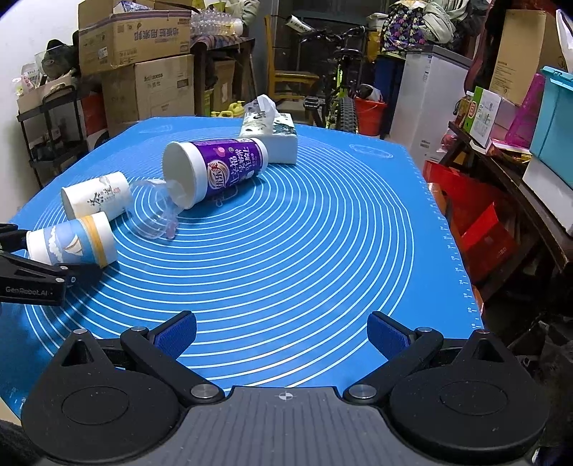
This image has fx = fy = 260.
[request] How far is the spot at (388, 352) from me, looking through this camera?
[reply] approximately 10.8 centimetres
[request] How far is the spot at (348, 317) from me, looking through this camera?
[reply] approximately 21.0 centimetres
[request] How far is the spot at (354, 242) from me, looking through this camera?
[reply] approximately 27.9 centimetres
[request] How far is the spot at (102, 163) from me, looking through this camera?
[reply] approximately 39.7 centimetres
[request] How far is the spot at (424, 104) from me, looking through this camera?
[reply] approximately 107.8 centimetres
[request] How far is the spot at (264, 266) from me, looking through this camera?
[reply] approximately 24.5 centimetres
